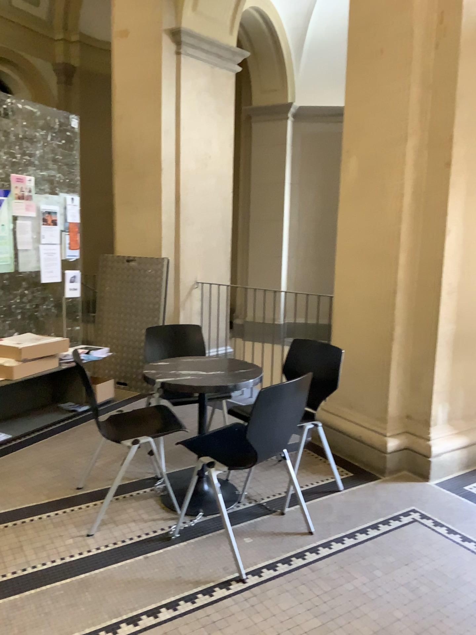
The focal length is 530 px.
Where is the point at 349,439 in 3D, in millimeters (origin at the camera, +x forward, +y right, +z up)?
(3455, 720, -803)

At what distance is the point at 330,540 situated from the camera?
8.24ft

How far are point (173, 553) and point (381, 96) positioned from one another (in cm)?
280

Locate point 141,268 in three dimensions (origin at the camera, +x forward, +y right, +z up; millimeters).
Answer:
(4816, -887, 433)

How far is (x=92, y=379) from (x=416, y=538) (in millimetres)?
2871

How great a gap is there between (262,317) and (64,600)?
115 inches

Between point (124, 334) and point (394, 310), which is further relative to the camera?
point (124, 334)

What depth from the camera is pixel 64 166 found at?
434 cm

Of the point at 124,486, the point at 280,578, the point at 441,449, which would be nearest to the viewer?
the point at 280,578

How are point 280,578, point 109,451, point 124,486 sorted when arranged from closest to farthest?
point 280,578
point 124,486
point 109,451

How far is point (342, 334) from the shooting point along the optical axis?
358 centimetres

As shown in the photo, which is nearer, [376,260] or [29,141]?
[376,260]

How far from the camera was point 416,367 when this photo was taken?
332 cm

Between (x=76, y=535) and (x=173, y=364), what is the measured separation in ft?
3.35

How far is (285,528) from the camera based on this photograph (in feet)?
8.55

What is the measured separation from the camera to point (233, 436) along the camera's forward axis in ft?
8.30

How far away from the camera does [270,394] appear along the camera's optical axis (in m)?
2.27

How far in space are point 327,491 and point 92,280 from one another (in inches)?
114

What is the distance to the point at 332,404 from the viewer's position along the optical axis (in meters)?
3.63

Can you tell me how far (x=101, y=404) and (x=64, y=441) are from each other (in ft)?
2.36

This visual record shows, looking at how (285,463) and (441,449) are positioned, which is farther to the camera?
(441,449)

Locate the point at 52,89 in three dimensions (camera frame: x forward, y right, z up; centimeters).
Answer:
(428, -151, 183)

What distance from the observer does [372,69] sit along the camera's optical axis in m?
3.27
